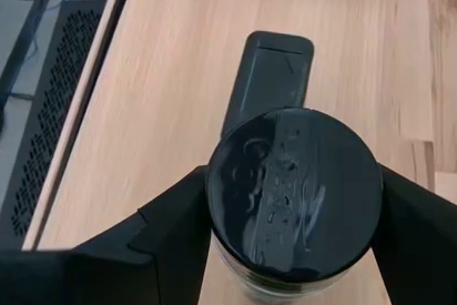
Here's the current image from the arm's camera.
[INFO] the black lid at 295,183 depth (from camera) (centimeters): 8.8
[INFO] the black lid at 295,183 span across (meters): 0.042
